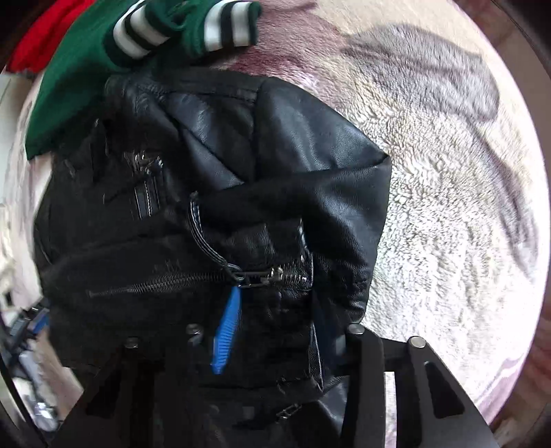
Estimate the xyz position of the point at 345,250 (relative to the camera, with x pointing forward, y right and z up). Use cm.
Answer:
(11.2, 4.1, -1.0)

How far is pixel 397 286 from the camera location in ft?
0.613

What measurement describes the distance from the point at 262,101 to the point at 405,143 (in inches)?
5.76

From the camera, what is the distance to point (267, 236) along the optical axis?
11.4 centimetres

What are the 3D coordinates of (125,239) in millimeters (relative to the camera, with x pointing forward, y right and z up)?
(149, -123, -6)

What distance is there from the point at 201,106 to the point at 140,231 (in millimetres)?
107

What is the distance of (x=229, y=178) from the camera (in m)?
0.128

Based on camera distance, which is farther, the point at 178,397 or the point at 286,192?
the point at 286,192

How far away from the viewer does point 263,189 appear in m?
0.112

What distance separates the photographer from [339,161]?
0.113 metres

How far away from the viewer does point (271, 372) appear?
11.9cm

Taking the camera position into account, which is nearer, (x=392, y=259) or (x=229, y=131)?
(x=229, y=131)

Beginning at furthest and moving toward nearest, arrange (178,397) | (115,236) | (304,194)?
(115,236), (304,194), (178,397)

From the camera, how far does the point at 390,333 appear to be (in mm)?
190

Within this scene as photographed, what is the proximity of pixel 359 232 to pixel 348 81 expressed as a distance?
164mm

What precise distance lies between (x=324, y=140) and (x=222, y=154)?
2.54 inches

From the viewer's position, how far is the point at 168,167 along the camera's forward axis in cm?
14.1

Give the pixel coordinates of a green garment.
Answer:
(69, 75)

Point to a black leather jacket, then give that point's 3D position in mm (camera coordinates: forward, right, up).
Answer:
[310,165], at (113, 22, 37)
